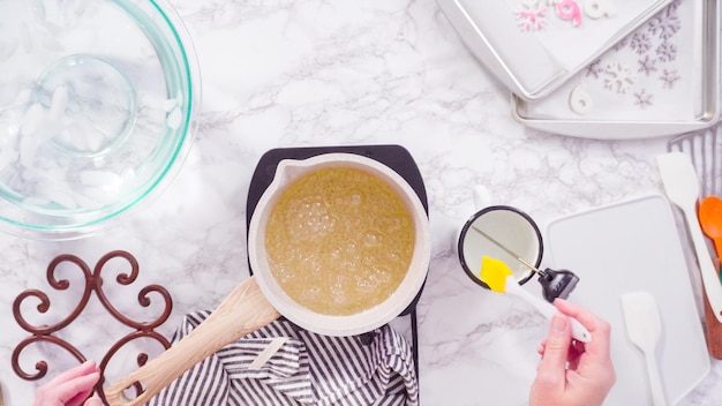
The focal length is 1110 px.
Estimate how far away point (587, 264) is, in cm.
114.1
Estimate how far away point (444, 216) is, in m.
1.12
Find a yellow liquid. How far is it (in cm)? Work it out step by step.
Position in the image: (339, 241)
Edge pixels: (269, 262), (411, 218)
Span in pixels = √((411 - 269)² + (262 - 218)²) = 149 px
Real span ≈ 14.0 cm
Distance from the camera = focal length × real span / span in pixels = 1110 × 14.0 / 149 = 104.3 cm
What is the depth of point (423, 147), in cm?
112.3
